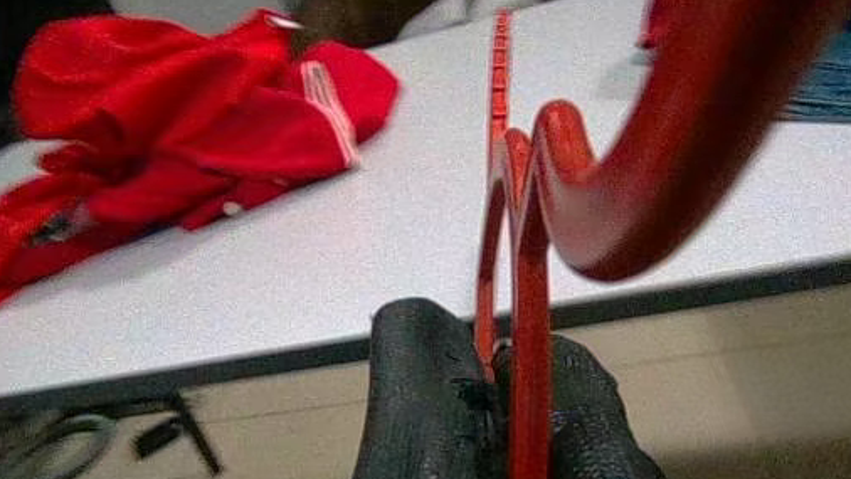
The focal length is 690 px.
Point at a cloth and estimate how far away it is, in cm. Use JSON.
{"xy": [190, 126], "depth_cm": 51.1}
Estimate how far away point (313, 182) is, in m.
0.532
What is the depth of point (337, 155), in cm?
51.9
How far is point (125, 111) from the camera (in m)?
0.477
